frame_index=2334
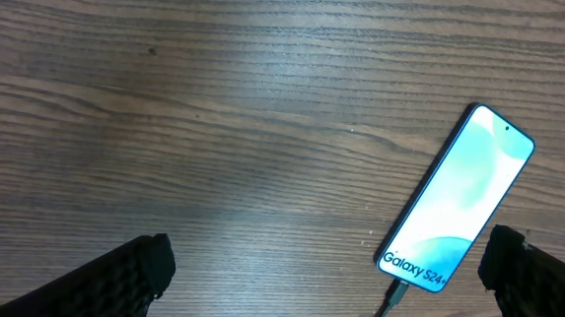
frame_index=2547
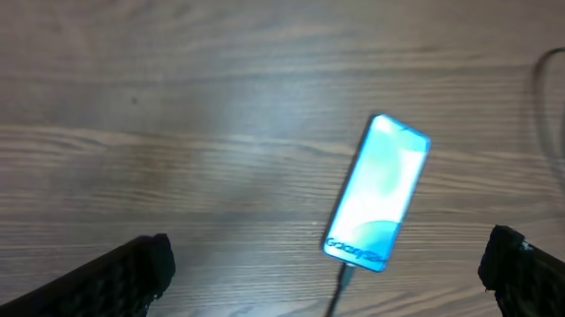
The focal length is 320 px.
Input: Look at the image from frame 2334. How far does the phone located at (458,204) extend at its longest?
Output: About 15.6 cm.
